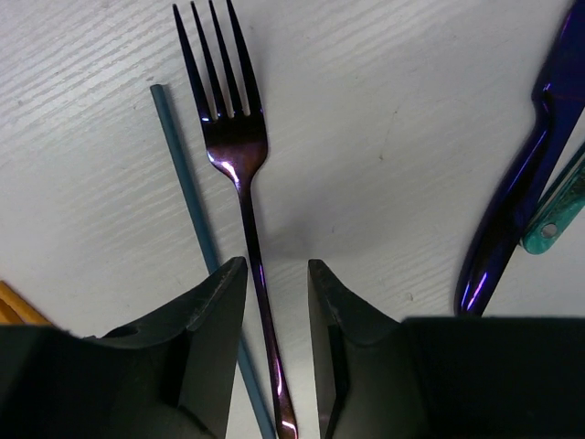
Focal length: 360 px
| straight-line distance the blue chopstick located at column 184, row 175 to pixel column 533, row 93 | 13 centimetres. |
| direct distance the dark purple fork located at column 233, row 147–pixel column 462, row 26 | 9 centimetres. |
| Distance (pixel column 505, row 29, pixel column 272, row 58) | 8 centimetres. |
| Euclidean distance pixel column 236, row 173 to pixel column 249, row 72 | 4 centimetres. |
